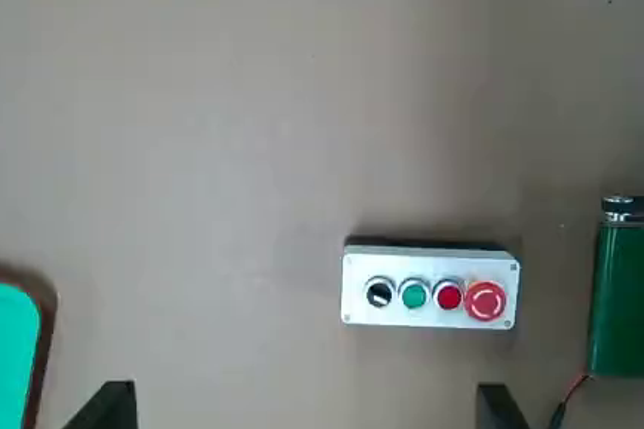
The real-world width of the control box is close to 3.1 in.
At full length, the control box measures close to 6.7 in.
